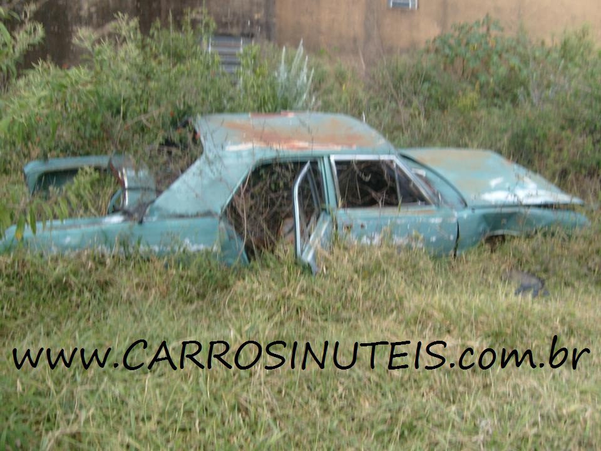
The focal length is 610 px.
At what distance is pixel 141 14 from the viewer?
8.09 metres

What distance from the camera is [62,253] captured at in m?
3.64

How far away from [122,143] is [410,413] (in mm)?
3256

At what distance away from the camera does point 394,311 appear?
3.63m

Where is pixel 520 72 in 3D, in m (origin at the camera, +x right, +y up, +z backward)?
(3.06, 2.12, -8.52)

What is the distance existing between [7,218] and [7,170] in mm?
3474

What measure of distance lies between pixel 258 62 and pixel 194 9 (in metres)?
1.40

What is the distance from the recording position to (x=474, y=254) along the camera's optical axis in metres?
4.30

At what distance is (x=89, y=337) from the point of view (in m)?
3.24

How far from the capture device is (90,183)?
4.37 m

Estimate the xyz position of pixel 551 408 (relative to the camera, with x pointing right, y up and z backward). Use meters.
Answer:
(1.15, -0.84, -2.81)

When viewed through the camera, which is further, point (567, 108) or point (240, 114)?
point (567, 108)

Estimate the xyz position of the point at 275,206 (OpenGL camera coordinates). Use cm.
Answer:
(-18, 13, -426)

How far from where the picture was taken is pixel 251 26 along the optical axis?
339 inches

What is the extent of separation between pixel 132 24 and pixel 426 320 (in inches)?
181

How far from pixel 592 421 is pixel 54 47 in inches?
295

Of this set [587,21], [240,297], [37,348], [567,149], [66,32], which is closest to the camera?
[37,348]

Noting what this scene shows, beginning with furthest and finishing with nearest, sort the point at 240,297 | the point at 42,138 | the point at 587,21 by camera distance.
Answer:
1. the point at 587,21
2. the point at 42,138
3. the point at 240,297

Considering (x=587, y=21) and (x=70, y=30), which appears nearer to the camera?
(x=70, y=30)

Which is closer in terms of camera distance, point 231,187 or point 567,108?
point 231,187

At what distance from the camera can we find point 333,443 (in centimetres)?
264

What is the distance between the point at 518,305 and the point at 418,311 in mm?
584

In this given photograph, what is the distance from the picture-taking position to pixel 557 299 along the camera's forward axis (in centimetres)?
398
